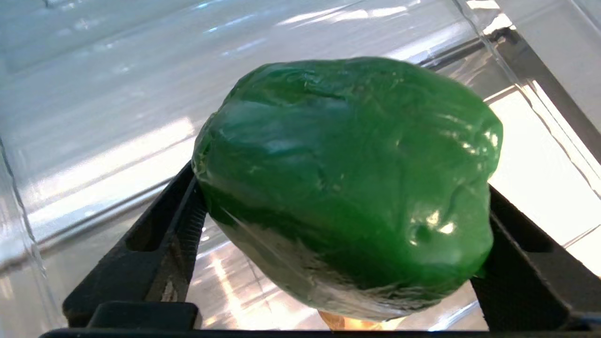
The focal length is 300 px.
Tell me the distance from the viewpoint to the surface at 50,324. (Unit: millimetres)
221
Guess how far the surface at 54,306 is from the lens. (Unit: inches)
9.0
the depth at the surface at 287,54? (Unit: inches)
9.7
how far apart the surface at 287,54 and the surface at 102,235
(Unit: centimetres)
20.6
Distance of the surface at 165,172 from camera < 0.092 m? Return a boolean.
False
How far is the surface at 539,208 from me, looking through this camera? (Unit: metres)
0.246
